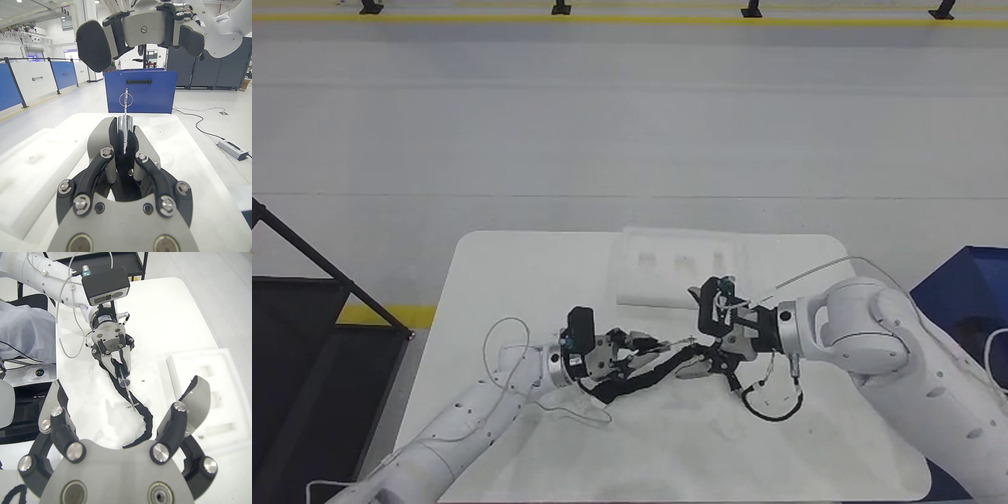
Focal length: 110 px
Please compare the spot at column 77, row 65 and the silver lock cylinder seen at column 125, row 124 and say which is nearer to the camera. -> The silver lock cylinder seen at column 125, row 124
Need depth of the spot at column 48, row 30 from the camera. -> 16.5 feet
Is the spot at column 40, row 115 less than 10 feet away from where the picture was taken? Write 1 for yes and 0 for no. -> 1
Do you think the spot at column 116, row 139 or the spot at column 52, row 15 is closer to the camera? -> The spot at column 116, row 139
